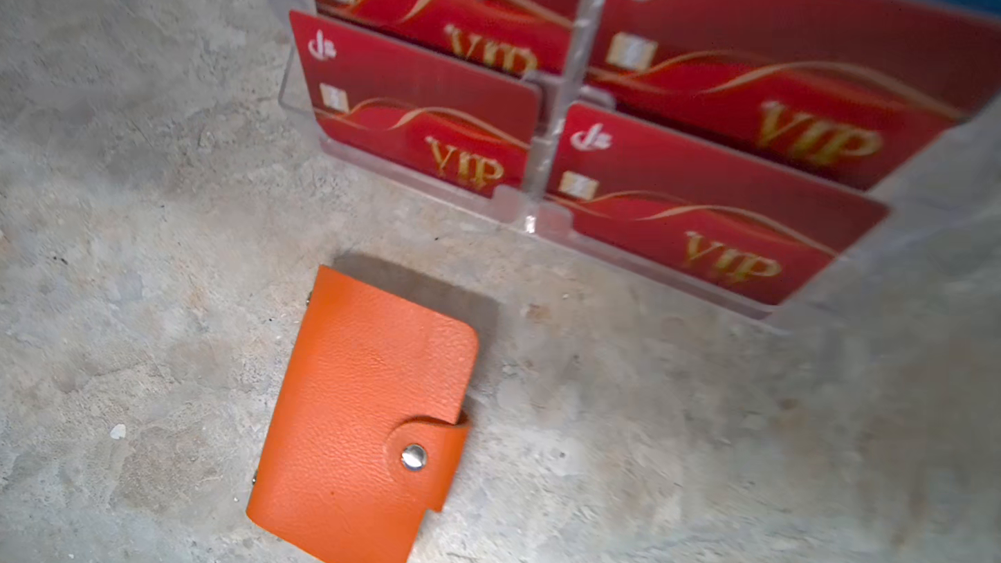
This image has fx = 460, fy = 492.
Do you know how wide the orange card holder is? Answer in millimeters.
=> 79 mm
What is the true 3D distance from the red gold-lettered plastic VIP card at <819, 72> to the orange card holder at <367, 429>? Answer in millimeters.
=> 169 mm
